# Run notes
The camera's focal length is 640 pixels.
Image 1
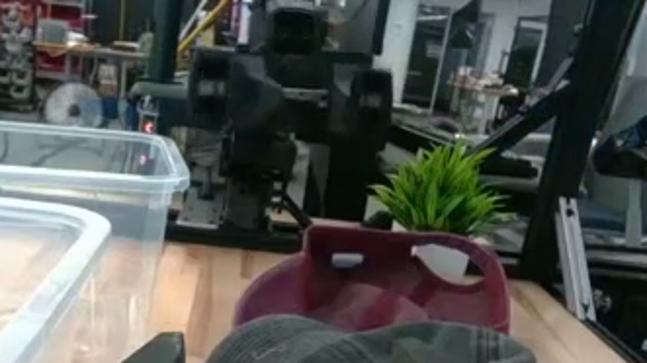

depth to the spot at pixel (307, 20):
0.589 m
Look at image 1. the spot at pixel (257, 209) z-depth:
0.715 m
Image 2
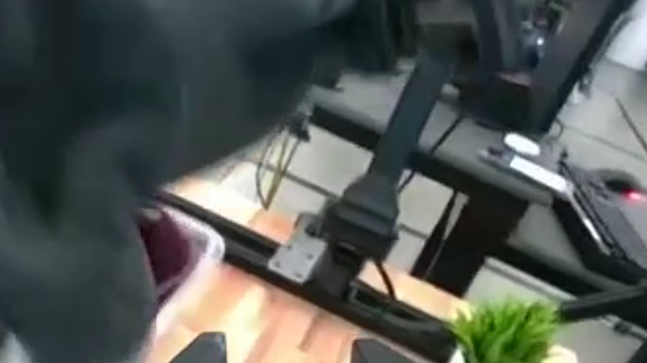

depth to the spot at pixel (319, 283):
0.829 m
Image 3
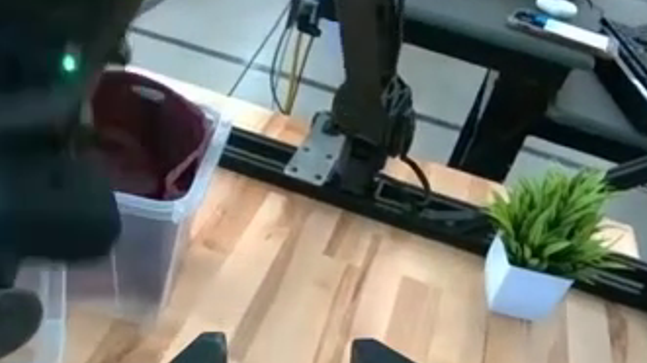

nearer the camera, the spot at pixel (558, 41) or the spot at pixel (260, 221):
the spot at pixel (260, 221)
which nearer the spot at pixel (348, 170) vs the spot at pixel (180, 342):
the spot at pixel (180, 342)
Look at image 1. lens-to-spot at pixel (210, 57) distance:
0.555 m
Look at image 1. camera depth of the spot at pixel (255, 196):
0.710 m
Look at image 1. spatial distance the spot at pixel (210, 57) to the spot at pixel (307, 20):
0.096 m
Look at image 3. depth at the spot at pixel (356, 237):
0.818 m
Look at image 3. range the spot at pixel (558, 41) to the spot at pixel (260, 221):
0.655 m
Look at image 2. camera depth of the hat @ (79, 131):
0.286 m
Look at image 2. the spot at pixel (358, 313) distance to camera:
0.857 m
